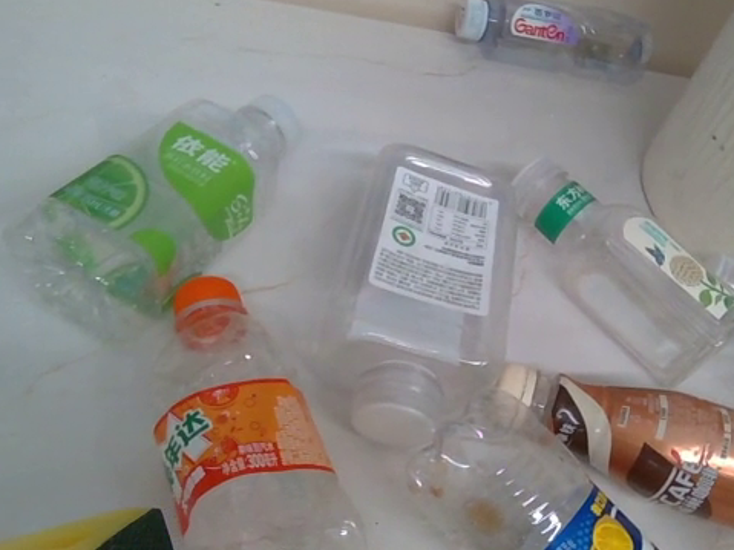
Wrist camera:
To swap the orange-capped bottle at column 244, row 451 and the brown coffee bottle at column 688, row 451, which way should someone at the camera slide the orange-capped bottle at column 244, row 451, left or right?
right
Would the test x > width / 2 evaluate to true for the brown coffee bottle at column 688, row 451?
yes
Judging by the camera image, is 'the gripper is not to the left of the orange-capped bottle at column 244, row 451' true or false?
true
